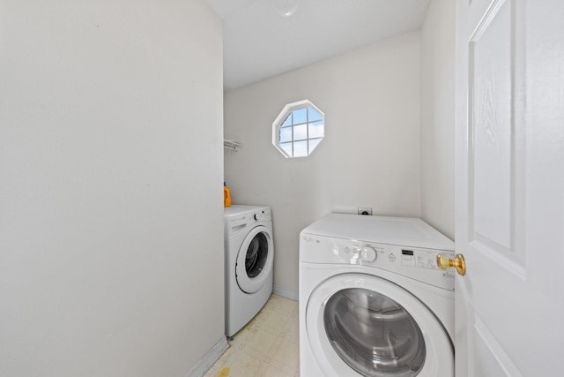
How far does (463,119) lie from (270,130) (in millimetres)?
1679

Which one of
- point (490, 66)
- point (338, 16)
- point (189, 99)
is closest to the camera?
point (490, 66)

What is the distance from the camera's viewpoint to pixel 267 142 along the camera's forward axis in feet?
6.77

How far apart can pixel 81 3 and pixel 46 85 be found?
36cm

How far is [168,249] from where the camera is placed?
984 mm

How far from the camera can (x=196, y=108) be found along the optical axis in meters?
1.14

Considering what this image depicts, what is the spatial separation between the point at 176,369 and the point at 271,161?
5.63ft

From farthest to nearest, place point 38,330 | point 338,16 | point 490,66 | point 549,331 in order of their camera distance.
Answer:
1. point 338,16
2. point 38,330
3. point 490,66
4. point 549,331

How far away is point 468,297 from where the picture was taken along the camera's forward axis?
1.74 ft

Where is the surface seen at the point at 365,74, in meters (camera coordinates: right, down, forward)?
(0.74, -1.00, 1.62)

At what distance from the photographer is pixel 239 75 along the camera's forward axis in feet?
6.60

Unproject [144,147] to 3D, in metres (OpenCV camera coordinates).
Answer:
(-0.66, -0.20, 0.88)

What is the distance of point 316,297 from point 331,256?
0.22m

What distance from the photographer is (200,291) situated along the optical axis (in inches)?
45.4

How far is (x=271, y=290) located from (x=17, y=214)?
190cm

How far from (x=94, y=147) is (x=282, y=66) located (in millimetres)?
1742

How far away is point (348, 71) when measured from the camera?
1688 millimetres

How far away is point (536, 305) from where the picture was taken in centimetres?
30

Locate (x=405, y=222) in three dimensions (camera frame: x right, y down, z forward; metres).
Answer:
(0.87, 0.24, 1.29)

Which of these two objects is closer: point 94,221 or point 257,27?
point 94,221

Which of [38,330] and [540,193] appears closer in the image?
[540,193]

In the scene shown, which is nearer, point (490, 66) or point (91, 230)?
point (490, 66)

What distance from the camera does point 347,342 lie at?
0.97 meters
